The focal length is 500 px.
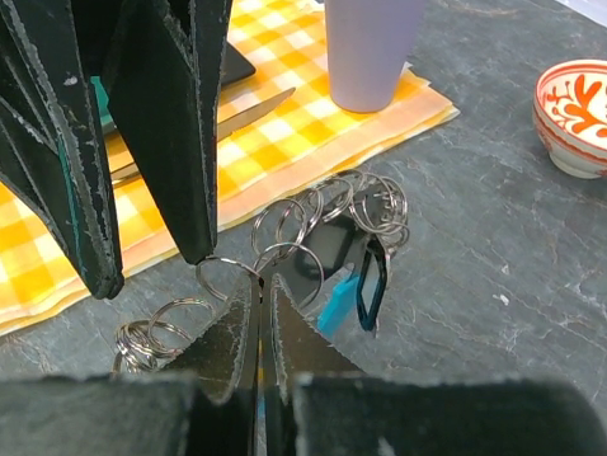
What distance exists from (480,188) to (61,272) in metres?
0.33

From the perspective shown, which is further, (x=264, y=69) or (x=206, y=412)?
(x=264, y=69)

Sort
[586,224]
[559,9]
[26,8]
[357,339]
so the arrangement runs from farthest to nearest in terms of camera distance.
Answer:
[559,9], [586,224], [357,339], [26,8]

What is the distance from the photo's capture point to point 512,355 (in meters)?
0.33

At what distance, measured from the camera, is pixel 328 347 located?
9.3cm

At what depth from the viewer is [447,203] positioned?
40.4 cm

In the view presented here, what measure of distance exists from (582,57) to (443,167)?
0.766ft

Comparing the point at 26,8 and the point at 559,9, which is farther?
the point at 559,9

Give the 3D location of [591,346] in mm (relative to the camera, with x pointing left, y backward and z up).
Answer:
(-186, -335, -77)

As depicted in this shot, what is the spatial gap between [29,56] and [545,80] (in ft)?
1.35

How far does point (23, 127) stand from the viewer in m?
0.12

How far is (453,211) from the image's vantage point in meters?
0.40

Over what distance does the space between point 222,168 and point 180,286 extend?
11.4 centimetres

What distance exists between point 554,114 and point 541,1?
24.1 cm

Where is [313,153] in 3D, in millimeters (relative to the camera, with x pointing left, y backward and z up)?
(-8, -429, 65)

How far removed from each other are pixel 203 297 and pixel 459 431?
0.33 meters

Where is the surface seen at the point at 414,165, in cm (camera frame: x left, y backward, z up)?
(-9.4, -42.8, 5.3)

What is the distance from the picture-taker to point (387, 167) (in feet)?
1.40

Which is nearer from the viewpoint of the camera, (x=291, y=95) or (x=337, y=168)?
(x=337, y=168)

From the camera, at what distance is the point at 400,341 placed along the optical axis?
33.3 centimetres

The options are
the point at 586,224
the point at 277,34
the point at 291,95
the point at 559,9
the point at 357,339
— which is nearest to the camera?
the point at 357,339

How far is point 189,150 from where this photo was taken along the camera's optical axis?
0.443 feet

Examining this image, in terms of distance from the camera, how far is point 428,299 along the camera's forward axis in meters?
0.35
